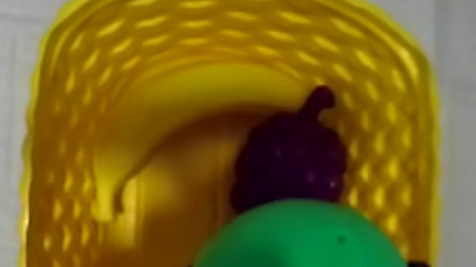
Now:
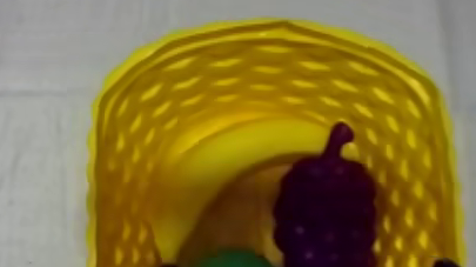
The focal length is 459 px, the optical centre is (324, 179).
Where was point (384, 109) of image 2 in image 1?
[366, 75]
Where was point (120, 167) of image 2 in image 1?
[67, 109]
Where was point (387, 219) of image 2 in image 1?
[354, 193]
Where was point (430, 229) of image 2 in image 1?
[401, 214]
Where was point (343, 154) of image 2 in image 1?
[319, 120]
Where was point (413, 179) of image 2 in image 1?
[388, 155]
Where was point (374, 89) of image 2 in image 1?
[357, 52]
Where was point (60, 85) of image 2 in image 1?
[19, 10]
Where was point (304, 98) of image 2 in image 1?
[279, 50]
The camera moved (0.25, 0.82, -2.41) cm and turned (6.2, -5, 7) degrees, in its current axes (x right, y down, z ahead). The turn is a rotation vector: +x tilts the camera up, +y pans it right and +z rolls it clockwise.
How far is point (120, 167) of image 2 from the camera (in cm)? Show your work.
Match in image 1: (67, 109)
Lens distortion: too large to triangulate
Depth ≈ 20.8 cm
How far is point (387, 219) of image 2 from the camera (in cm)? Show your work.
Match in image 1: (354, 193)
Lens distortion: small
Without the rotation = (354, 193) rotated by (-6.2, 5, -7) degrees = (400, 237)
Parallax in y = 237 − 219 = 18 px
Pixels from centre = 237 − 179 = 58 px
Depth = (focal length × move down − pixels from centre × move ahead) / parallax = (459 × 0.82 − 58 × (-2.41)) / 18 = (376.38 − (-139.78)) / 18 = 516.16 / 18 = 28.7 cm
